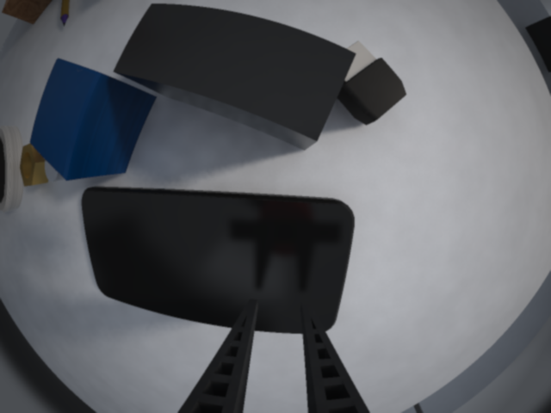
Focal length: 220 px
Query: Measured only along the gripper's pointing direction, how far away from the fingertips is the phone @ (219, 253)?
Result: 0.9 cm
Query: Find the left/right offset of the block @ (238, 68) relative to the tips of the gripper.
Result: left 1.1 cm
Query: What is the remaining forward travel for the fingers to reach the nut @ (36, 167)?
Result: 0.6 cm
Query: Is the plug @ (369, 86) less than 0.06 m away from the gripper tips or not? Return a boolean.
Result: false
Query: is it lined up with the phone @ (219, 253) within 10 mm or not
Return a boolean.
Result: false
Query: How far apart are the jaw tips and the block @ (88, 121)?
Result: 11.4 cm
